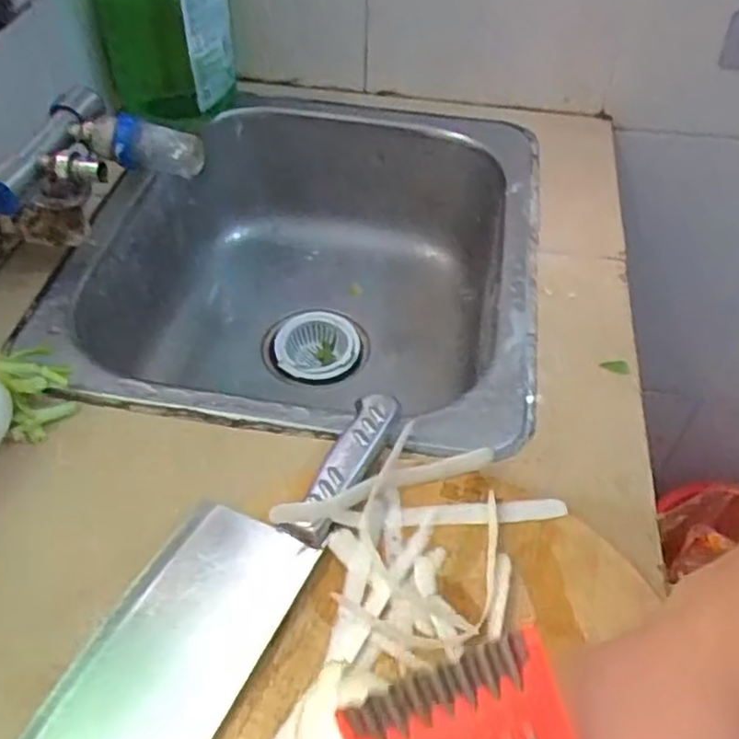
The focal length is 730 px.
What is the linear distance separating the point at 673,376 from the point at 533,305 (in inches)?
22.86

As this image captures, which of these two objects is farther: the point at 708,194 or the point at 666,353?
the point at 666,353

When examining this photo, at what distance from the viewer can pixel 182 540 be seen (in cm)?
40.8

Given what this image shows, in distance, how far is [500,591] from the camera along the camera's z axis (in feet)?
1.28

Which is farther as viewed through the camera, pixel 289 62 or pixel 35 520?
pixel 289 62

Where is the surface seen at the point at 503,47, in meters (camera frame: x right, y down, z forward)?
(0.131, -0.314, 0.705)

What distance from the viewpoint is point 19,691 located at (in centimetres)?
37.1

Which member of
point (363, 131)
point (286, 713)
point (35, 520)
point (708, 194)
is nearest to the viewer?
point (286, 713)

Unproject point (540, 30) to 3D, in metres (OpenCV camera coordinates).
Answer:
(0.166, -0.329, 0.703)

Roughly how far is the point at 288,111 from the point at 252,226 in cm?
13.3

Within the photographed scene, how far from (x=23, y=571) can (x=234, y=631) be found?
13.7cm

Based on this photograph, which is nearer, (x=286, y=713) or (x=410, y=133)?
(x=286, y=713)

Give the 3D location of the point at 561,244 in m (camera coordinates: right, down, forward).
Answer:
(0.164, -0.107, 0.621)

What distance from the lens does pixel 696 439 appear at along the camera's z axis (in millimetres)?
1111

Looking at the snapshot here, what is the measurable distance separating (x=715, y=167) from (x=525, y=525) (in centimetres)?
59.2

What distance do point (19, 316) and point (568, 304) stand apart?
16.47 inches

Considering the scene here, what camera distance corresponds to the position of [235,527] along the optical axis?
412 mm

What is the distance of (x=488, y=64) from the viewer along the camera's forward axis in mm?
722

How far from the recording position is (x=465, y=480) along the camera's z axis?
17.32 inches

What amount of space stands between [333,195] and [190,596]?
1.736ft

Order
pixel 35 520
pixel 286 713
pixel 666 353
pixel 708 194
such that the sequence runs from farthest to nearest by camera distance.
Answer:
pixel 666 353, pixel 708 194, pixel 35 520, pixel 286 713

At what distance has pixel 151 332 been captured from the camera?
66.8 centimetres

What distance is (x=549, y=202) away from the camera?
2.154ft
